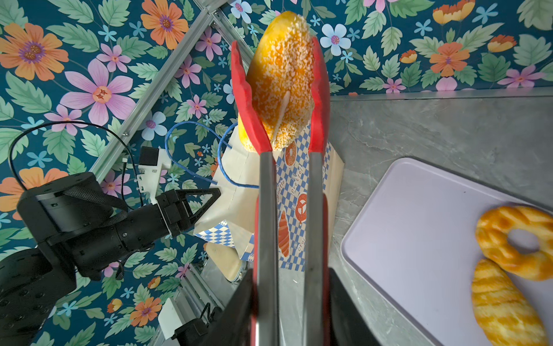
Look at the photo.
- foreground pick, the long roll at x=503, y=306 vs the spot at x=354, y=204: the long roll at x=503, y=306
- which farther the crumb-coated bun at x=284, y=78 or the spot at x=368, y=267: the spot at x=368, y=267
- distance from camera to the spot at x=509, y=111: 396 millimeters
